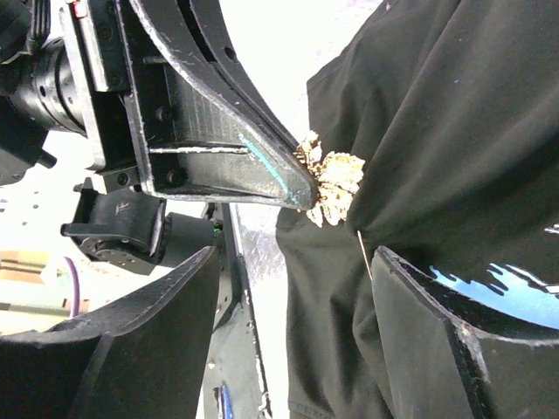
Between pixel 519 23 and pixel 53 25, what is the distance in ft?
0.734

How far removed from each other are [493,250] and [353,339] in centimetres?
8.5

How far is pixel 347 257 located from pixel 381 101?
94 mm

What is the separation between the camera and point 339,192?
0.488 ft

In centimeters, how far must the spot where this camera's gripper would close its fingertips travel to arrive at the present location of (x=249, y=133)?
5.3

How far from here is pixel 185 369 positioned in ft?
0.341

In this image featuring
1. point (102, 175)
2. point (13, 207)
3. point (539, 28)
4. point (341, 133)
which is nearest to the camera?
point (539, 28)

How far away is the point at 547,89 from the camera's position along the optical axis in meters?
0.134

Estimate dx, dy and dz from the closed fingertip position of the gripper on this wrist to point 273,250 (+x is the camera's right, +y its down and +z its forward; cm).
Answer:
(-1.1, 1.9, 18.0)

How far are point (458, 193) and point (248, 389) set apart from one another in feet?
0.778

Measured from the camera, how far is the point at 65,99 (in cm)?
19.7

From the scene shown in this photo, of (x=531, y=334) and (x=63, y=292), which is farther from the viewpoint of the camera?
(x=63, y=292)

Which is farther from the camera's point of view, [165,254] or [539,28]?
[165,254]

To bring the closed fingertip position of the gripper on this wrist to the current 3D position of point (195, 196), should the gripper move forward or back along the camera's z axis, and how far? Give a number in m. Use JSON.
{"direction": "forward", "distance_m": 0.030}

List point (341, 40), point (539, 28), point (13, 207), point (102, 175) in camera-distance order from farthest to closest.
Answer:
point (13, 207)
point (341, 40)
point (102, 175)
point (539, 28)

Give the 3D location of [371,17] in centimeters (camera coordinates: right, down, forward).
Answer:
(6.8, -14.3, 27.6)

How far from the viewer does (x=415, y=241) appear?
0.179 m

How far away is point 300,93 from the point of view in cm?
36.1

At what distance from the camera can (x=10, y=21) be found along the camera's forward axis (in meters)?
0.193

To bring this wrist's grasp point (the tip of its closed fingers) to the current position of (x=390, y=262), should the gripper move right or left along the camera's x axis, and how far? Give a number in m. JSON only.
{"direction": "right", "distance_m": 0.030}

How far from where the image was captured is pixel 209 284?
0.130m

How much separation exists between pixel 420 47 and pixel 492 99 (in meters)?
0.075

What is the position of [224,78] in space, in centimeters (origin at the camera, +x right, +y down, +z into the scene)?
(-2.4, -5.8, 16.8)

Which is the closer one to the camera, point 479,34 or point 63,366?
point 63,366

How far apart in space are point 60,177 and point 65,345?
0.374 m

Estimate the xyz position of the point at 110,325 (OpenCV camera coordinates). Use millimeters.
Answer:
(-33, 22, 74)

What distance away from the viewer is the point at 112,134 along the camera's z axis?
0.586 ft
